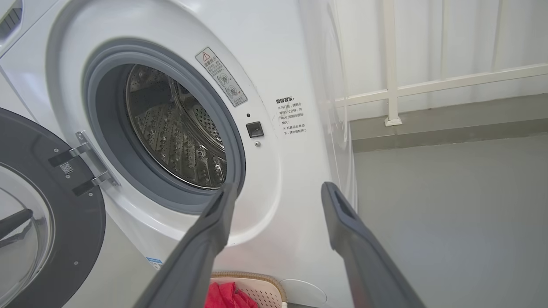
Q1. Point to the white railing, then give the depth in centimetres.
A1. 389,60, 90.2 cm

